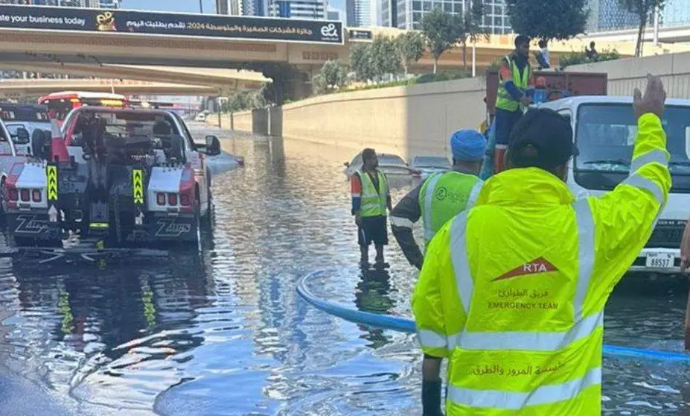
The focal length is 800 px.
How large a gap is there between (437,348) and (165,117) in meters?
11.6

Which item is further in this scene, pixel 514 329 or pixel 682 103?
pixel 682 103

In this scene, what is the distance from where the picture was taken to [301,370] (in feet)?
21.2

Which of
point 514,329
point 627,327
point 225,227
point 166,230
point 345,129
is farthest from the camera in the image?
point 345,129

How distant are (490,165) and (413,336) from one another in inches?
84.3

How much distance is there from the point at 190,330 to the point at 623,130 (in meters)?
5.25

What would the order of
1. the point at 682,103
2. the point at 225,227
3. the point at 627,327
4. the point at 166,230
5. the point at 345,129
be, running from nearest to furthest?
the point at 627,327 < the point at 682,103 < the point at 166,230 < the point at 225,227 < the point at 345,129

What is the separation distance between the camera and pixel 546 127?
2.43 metres

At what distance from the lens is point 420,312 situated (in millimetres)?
2527

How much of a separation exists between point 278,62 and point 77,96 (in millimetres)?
49008

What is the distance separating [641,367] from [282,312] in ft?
12.0

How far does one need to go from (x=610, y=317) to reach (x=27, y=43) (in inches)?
2408

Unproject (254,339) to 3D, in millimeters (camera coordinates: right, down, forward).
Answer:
(-839, 1214, 7410)

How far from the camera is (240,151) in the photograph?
169ft

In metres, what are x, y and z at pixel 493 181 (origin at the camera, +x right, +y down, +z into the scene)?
(0.45, -0.08, 2.46)

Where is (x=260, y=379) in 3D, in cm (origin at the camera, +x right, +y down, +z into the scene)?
(-66, 133, 626)

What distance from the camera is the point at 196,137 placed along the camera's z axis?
61188 mm

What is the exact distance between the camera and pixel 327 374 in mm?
6375

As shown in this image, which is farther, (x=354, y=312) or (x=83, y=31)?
(x=83, y=31)

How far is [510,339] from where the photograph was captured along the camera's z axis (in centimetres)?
234

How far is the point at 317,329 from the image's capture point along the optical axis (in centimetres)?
776

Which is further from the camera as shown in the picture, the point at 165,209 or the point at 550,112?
the point at 165,209

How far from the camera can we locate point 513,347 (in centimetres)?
234
